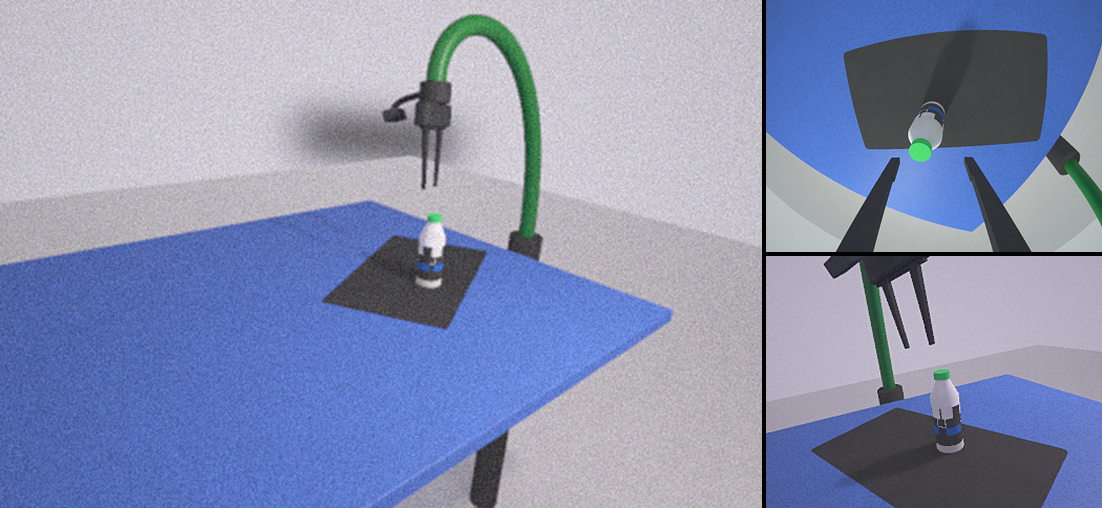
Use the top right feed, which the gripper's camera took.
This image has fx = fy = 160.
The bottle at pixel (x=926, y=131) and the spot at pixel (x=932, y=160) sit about 19 cm from each other.
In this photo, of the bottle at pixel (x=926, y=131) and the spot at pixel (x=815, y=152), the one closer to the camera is the bottle at pixel (x=926, y=131).
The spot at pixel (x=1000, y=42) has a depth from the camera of 27 cm.
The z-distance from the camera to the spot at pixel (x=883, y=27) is 28 cm.
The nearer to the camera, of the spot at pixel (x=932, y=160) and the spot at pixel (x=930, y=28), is the spot at pixel (x=930, y=28).
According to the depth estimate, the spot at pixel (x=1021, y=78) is 30 cm from the camera.
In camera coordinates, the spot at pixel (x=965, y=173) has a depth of 41 cm.
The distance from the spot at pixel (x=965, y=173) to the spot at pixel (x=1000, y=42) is 33 cm.
